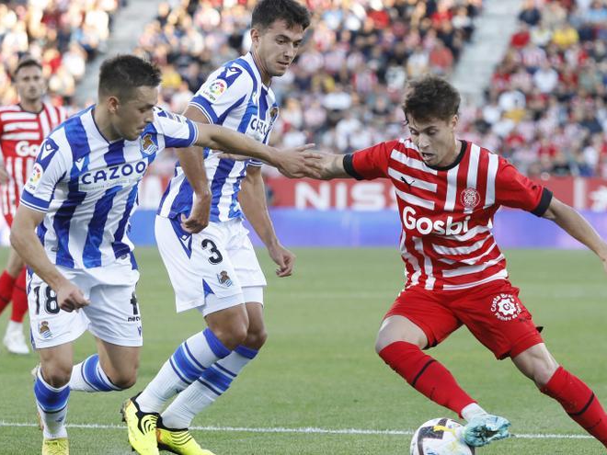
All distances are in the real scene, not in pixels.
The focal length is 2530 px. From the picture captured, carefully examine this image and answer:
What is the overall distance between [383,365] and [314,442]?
7.03 meters

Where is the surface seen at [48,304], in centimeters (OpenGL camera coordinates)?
(-130, -39, -1291)

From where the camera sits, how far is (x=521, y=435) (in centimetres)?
1515

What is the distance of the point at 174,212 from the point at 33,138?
27.2ft

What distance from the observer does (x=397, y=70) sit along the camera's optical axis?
221 feet

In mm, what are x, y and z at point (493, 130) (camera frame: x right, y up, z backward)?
(4784, 2433, -63608)

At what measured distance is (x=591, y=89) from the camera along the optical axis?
2546 inches

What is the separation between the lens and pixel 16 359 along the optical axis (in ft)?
72.1

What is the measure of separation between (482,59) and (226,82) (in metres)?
57.3

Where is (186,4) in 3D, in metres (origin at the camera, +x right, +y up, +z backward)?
(-3.43, 6.54, -73.89)

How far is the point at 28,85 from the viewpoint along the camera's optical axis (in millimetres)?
22259

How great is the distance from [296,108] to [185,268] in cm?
5087

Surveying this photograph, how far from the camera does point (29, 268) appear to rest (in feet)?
41.1

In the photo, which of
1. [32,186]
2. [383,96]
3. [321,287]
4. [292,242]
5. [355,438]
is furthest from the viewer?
[383,96]

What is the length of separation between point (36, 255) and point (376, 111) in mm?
53408

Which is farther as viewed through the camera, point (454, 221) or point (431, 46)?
point (431, 46)

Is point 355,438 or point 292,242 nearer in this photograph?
point 355,438

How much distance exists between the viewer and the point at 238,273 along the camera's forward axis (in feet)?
48.7

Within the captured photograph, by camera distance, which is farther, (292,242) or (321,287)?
(292,242)

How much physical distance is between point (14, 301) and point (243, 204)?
733cm

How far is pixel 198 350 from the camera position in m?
14.1

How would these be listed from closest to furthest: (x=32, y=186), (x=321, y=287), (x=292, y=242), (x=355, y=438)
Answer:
1. (x=32, y=186)
2. (x=355, y=438)
3. (x=321, y=287)
4. (x=292, y=242)

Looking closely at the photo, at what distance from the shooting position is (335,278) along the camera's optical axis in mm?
39905
